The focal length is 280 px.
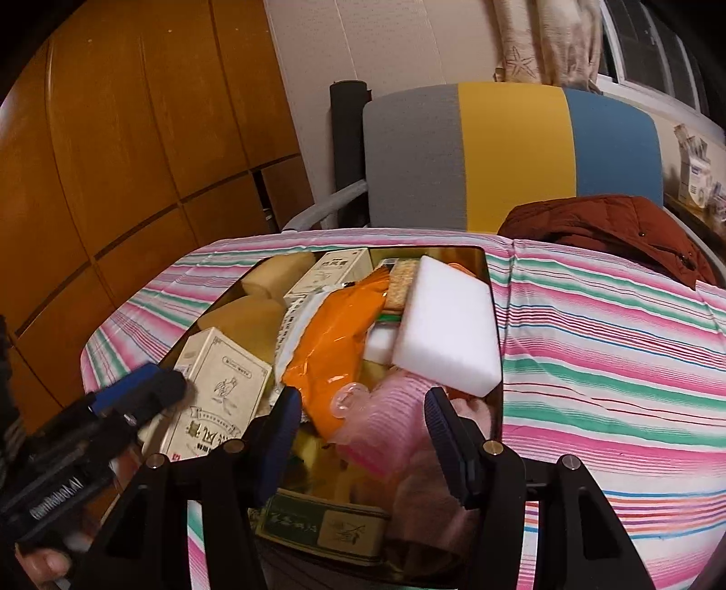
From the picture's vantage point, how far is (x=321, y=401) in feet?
0.524

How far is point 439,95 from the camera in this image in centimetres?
68.7

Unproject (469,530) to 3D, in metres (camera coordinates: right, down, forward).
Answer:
(0.044, 0.086, 0.083)

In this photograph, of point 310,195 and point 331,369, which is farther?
point 310,195

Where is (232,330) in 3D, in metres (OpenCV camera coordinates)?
(-0.104, 0.010, 0.208)

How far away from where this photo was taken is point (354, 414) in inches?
6.00

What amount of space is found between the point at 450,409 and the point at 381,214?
38.82 inches

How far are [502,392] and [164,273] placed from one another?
2.710 feet

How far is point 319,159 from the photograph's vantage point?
1.276 metres

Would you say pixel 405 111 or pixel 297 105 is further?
pixel 297 105

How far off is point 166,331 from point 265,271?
229 millimetres

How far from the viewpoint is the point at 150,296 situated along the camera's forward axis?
52.6 cm

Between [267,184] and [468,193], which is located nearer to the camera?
[468,193]

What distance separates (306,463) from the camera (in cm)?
16.8

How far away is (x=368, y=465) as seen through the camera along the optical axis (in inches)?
5.01

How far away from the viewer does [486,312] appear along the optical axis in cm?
16.9

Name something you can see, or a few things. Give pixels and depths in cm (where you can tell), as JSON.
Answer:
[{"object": "rust-red jacket", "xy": [612, 232]}, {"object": "small cream box", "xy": [336, 272], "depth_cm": 25.6}, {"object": "gold tin", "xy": [308, 470], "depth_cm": 16.3}, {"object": "white sponge", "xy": [446, 326], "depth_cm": 14.7}, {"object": "orange packet", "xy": [336, 326], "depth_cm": 16.7}, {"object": "pink roller", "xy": [377, 422], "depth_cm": 13.7}]
